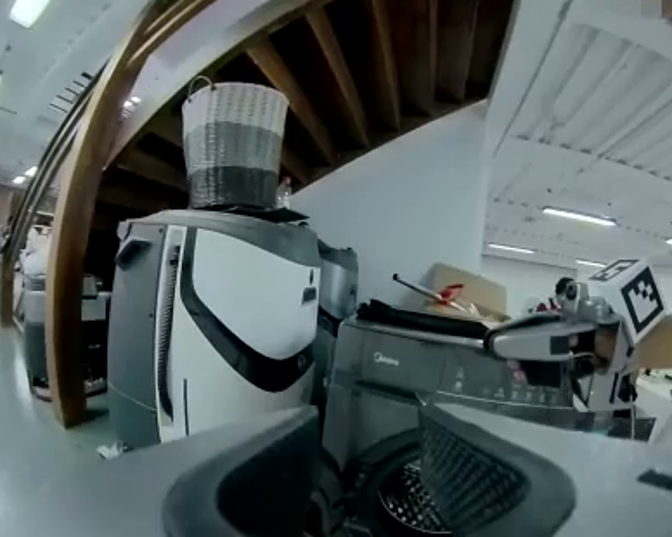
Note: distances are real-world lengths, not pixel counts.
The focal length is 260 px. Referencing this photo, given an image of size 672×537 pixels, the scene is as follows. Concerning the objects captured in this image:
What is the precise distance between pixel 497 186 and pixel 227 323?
156.63 inches

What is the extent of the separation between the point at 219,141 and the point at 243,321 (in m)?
0.586

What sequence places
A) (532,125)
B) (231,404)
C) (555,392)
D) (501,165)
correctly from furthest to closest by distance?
1. (501,165)
2. (532,125)
3. (231,404)
4. (555,392)

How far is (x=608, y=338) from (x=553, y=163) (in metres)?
3.336

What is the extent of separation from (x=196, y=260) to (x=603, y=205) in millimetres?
4800

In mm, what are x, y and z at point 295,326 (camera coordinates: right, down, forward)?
(-129, 181, 806)

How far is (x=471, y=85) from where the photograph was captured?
1.618m

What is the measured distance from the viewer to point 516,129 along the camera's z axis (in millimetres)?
2070

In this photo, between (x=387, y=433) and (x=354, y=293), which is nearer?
(x=387, y=433)

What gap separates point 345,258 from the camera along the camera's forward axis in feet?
4.960

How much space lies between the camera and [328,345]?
1.371m

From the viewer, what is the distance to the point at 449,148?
1.825 metres

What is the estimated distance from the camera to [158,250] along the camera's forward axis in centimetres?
70.7

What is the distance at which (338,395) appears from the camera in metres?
0.484

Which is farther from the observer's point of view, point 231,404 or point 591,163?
point 591,163

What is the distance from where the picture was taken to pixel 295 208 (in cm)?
210.1

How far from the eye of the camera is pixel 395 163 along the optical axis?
6.271 feet

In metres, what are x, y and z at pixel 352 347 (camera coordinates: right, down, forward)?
(0.030, 0.150, 0.483)

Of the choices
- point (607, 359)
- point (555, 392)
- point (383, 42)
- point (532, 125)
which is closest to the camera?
point (607, 359)

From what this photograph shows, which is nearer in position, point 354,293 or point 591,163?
point 354,293

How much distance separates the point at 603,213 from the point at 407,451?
15.543 ft

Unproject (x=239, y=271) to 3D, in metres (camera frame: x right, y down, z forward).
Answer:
(-0.258, 0.006, 0.691)

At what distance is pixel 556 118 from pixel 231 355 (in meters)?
2.935
